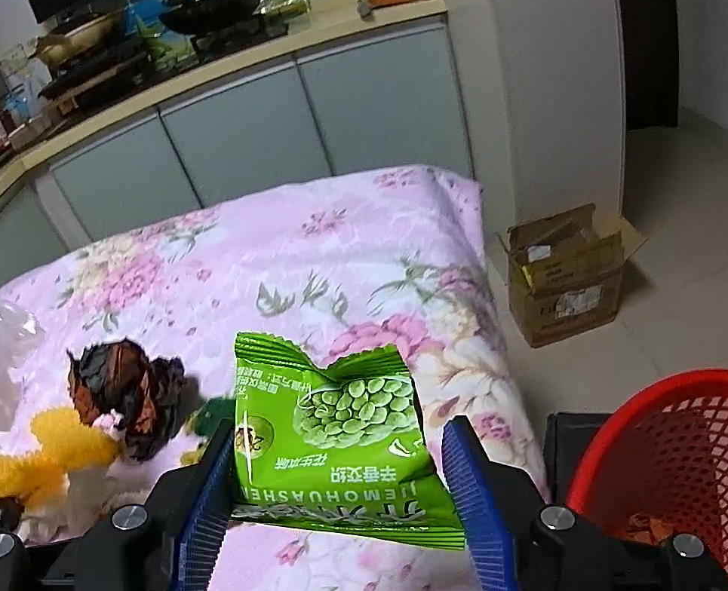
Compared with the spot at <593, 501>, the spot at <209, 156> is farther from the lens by 0.90 metres.
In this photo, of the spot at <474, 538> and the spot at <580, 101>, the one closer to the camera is the spot at <474, 538>.
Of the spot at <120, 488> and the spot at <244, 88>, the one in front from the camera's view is the spot at <120, 488>.
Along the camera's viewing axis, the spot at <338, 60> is 1.02 metres out.
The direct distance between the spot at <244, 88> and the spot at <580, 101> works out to 0.78 metres.
